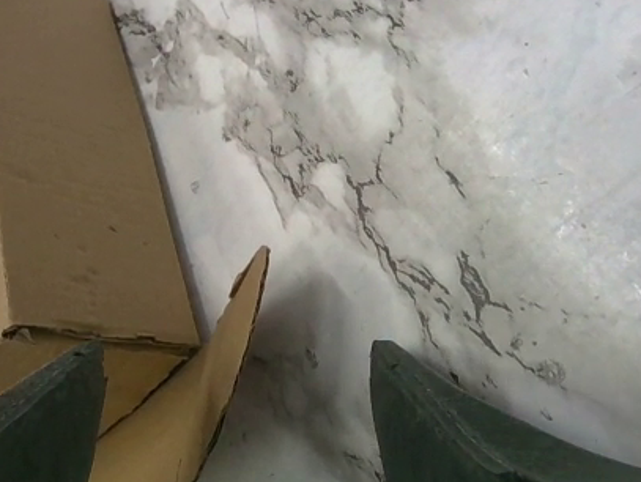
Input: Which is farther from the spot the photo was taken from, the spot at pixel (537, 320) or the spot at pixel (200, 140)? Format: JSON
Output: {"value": "spot at pixel (200, 140)"}
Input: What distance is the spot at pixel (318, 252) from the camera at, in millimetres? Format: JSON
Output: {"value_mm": 174}
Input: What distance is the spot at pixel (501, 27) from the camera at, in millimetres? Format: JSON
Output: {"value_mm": 153}
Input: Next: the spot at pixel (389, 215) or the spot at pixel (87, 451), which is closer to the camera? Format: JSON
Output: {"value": "spot at pixel (87, 451)"}
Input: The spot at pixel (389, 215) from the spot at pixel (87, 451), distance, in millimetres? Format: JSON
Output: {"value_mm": 92}
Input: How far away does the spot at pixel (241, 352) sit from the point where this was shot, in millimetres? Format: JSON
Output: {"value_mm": 154}
